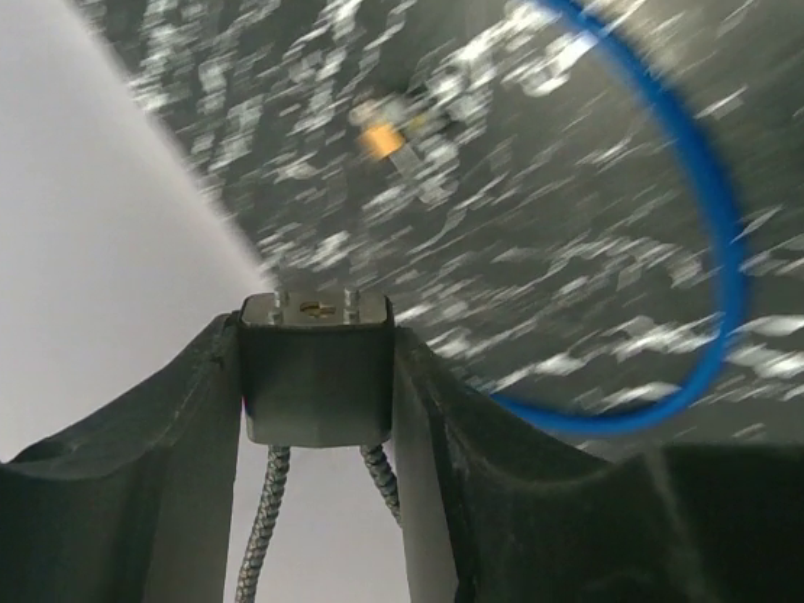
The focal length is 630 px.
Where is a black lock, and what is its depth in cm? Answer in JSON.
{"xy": [313, 334], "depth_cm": 12.7}
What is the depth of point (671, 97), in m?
0.330
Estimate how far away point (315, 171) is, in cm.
60.8
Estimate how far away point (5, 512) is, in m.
0.042
